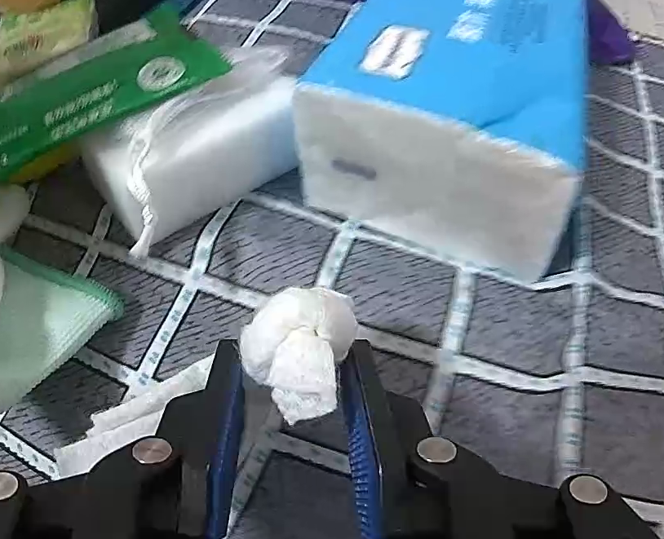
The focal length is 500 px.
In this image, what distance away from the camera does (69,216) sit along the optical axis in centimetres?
17.8

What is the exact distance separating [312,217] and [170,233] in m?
0.051

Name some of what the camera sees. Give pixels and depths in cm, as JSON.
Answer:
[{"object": "blue tissue pack", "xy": [455, 97], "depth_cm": 13.2}, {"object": "pale green towel", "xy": [39, 325], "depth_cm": 13.6}, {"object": "grey checked bedspread", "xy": [569, 325], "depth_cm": 14.8}]

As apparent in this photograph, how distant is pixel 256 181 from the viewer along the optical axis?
0.591 ft

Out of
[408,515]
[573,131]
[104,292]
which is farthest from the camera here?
[104,292]

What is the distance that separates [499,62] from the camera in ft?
0.457

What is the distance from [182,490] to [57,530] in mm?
22

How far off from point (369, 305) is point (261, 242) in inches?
1.70

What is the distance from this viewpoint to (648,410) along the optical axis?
4.87 inches

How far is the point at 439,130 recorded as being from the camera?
13.1 cm

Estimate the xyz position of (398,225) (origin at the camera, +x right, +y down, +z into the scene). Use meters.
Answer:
(0.023, -0.015, 0.169)

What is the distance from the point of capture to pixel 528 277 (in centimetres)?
16.0

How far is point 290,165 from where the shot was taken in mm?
187

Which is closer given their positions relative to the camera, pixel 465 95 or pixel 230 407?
pixel 230 407

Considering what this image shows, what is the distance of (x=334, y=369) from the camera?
0.345 ft

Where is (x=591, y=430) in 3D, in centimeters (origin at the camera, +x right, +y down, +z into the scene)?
(7.2, 4.5, 12.1)

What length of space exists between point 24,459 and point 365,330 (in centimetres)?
11.6

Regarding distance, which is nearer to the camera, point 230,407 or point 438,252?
point 230,407
